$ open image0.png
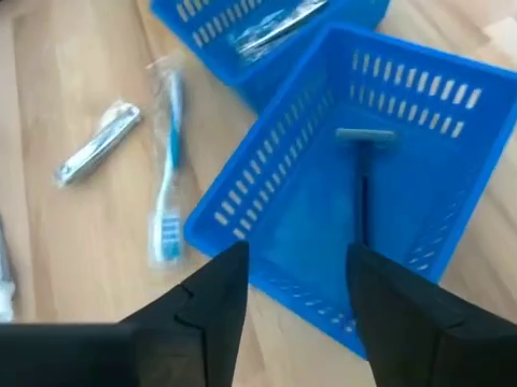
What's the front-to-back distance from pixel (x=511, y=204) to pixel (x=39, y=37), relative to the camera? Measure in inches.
6.7 inches.
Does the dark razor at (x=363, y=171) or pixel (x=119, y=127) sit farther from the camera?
Pixel (x=119, y=127).
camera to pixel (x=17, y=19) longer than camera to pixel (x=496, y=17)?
Yep.
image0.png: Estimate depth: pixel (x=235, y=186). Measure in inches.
7.5 inches.
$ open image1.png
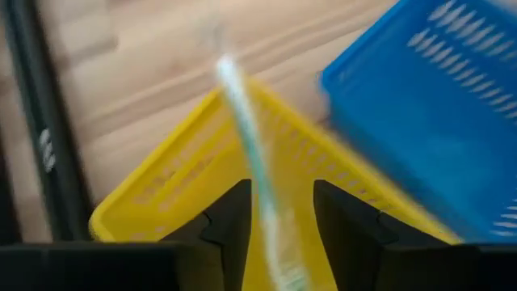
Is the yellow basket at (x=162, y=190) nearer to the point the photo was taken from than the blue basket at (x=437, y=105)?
Yep.
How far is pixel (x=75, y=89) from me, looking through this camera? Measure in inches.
8.4 inches.
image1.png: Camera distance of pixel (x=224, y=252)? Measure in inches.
2.4 inches.
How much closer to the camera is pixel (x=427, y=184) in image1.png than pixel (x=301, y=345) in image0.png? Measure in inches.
1.3 inches.
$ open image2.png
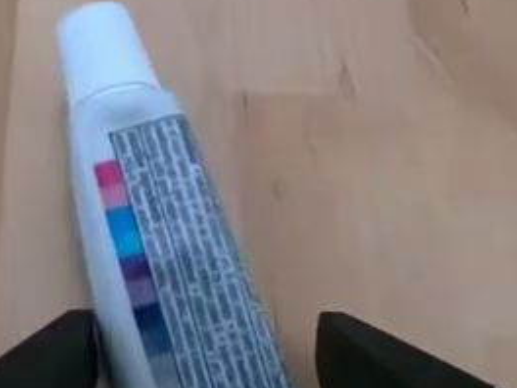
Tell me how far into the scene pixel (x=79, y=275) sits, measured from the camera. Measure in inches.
4.0 inches.
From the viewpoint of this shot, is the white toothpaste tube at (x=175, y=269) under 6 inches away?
Yep.
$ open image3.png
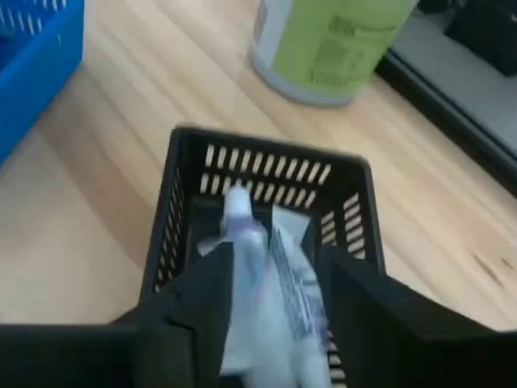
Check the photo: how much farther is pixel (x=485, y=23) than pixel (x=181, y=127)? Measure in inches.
69.4 inches.
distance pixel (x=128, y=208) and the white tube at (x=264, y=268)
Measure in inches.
3.6 inches.
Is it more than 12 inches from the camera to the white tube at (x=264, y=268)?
Nope.
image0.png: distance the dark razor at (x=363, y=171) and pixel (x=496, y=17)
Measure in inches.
6.2 inches.
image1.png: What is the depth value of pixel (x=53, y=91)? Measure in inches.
8.0 inches.
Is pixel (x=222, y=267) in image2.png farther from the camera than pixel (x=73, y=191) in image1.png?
Nope.
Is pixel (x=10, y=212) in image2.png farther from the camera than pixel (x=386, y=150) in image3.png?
Nope.
